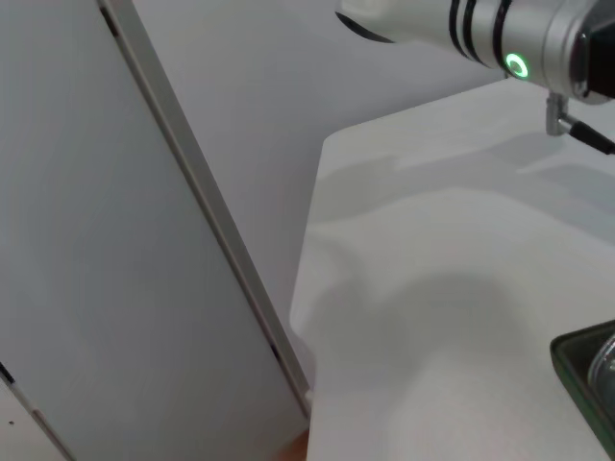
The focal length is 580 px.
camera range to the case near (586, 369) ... 26.6 cm
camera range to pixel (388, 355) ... 32.8 cm
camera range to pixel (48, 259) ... 92.1 cm
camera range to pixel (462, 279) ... 36.9 cm
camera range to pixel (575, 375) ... 26.6 cm
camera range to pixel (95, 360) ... 103.5 cm
